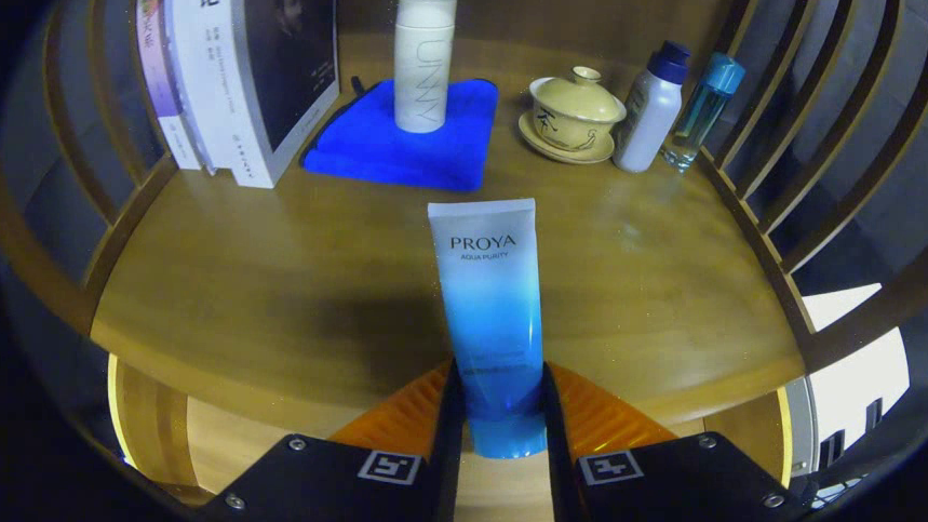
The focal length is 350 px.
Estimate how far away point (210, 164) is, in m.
0.210
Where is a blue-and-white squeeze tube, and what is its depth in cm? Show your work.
Pixel: (489, 302)
Edge pixels: (449, 332), (542, 327)
Apparent span = sqrt((542 - 449)^2 + (332 - 327)^2) = 93 px
True span ≈ 3.3 cm
Depth = focal length * true span / apparent span = 350 * 3.3 / 93 = 12.4 cm
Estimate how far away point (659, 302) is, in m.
0.203
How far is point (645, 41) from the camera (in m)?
0.292
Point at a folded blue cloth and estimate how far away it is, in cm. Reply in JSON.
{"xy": [411, 145], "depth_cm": 25.0}
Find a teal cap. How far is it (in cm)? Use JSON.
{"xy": [724, 75], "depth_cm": 23.5}
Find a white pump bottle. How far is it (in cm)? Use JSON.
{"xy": [425, 48], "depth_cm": 21.3}
